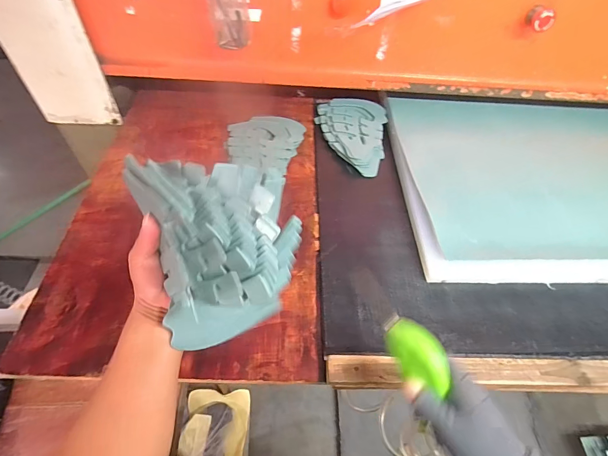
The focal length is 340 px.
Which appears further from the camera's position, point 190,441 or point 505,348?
point 190,441

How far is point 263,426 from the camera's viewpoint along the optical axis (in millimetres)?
1214

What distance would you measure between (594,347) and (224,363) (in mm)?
531

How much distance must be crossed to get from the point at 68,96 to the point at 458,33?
0.814 meters

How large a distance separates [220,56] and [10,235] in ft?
5.139

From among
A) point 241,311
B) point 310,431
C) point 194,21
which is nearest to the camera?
point 241,311

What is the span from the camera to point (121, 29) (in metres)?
0.635

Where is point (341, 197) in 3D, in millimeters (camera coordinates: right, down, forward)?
(71, -57, 642)

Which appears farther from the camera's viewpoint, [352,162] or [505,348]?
[352,162]

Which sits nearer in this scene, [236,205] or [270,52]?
[236,205]

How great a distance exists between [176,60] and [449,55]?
55.4cm

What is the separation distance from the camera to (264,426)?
3.985 feet

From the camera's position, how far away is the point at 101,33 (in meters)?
0.635

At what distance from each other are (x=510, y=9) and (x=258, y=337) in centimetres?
72.1

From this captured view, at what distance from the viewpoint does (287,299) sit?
517 millimetres

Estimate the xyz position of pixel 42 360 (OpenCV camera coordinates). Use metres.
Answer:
(-0.339, 0.173, 0.442)

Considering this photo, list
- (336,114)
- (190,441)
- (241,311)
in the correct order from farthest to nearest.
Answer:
(190,441)
(336,114)
(241,311)

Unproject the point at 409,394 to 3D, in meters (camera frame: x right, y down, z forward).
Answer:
(0.099, 0.157, 0.321)

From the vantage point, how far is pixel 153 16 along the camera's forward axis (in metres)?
0.627

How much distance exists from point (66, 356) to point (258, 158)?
0.433m

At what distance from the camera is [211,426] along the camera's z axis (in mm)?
1027

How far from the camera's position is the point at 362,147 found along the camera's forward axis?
2.252 ft

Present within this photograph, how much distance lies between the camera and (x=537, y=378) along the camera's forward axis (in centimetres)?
44.9
